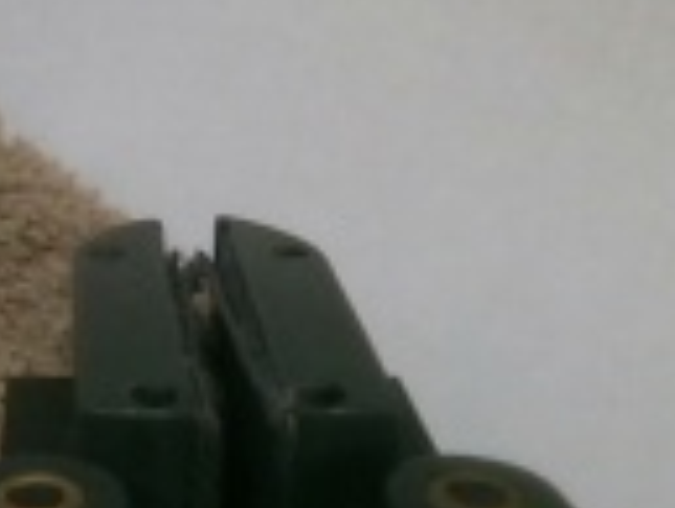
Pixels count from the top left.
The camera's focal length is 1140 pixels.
From the look of it, the spot at pixel (122, 353) is 8.1 cm from the camera.
Measured from the camera, the spot at pixel (667, 217) is 17.0 cm away.
In camera coordinates, the spot at pixel (552, 217) has a depth of 16.5 cm.
The distance between the lens and the spot at pixel (28, 227) is 11.8 cm.
The distance from the camera to the spot at pixel (149, 405) is 7.7 cm.
From where the picture was taken, the spot at pixel (457, 217) is about 16.0 cm away.
The spot at pixel (599, 254) appears at a camera distance of 16.4 cm.
